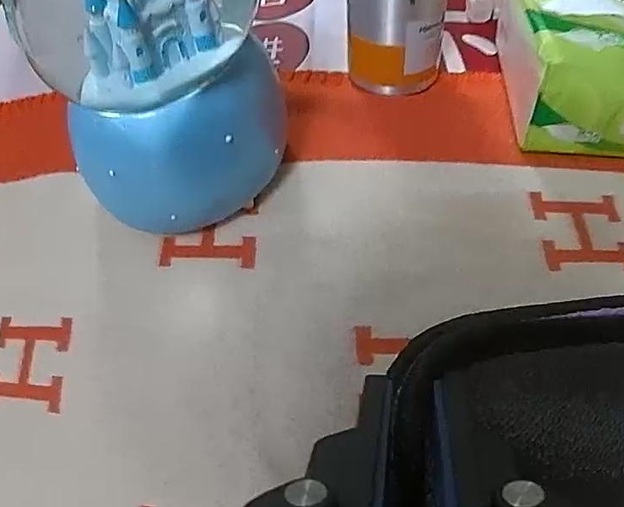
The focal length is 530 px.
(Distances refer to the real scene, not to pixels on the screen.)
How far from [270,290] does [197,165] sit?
0.061 metres

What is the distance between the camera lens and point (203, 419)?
0.197m

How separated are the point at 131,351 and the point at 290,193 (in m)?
0.104

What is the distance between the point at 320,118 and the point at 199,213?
9.1cm

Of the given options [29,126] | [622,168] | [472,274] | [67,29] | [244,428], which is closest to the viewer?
[67,29]

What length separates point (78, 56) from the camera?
0.582ft

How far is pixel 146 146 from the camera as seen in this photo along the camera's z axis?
196 millimetres

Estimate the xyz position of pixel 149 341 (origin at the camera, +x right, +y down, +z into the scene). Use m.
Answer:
(-0.071, 0.037, 0.217)

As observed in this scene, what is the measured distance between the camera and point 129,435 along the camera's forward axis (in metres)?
0.196

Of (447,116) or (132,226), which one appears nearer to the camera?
(132,226)

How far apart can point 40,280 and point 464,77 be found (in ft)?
0.845

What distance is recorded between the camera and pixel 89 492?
184 millimetres

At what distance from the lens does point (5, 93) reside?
0.330m

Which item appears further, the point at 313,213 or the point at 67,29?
the point at 313,213

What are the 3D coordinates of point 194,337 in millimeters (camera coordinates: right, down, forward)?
(-50, 35, 216)

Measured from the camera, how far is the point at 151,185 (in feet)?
0.683

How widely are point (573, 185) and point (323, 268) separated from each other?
0.432 ft

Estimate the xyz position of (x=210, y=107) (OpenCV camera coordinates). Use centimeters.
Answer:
(-4.1, -5.6, 19.7)

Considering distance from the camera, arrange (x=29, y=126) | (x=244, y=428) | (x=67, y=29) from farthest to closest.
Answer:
(x=29, y=126) → (x=244, y=428) → (x=67, y=29)

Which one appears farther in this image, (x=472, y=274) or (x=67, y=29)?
(x=472, y=274)

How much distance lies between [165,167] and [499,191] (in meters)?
0.153

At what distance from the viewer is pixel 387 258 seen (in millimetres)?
227

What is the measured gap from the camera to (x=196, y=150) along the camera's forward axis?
0.663 ft
